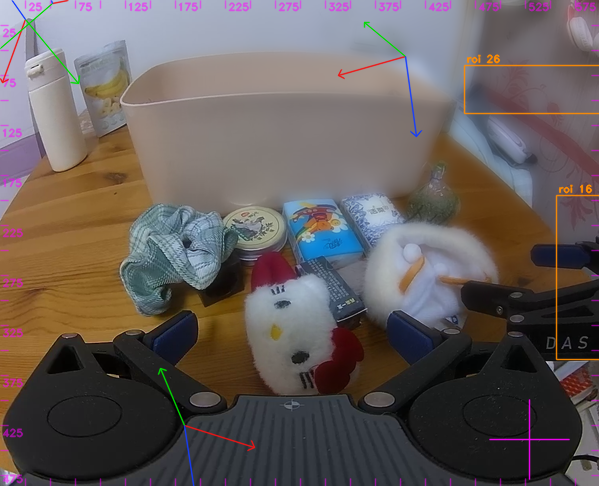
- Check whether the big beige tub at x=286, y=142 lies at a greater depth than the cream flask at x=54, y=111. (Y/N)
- N
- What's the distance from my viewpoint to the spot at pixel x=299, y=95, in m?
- Somewhere near 0.183 m.
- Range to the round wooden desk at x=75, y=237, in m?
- The camera is 0.233 m from the round wooden desk at x=75, y=237.
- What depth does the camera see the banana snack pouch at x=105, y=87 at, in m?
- Approximately 0.362 m.
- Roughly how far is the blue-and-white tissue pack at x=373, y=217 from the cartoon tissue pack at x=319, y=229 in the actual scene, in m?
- ~0.051 m
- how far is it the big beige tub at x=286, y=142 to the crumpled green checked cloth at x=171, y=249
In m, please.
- About 0.114 m, straight-line.
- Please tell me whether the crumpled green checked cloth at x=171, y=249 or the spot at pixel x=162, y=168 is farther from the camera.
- The spot at pixel x=162, y=168 is further.
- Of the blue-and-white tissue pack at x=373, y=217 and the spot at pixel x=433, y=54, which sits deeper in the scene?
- That's the spot at pixel x=433, y=54.
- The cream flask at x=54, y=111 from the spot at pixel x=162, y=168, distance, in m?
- They're about 0.249 m apart.
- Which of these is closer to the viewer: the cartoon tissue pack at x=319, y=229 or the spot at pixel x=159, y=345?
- It looks like the spot at pixel x=159, y=345 is nearer.
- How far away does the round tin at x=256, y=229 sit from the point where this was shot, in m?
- Roughly 0.226 m.
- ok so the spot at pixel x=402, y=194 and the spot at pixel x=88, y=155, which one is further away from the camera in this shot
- The spot at pixel x=88, y=155 sits farther back.
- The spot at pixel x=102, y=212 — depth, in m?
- Approximately 0.261 m.
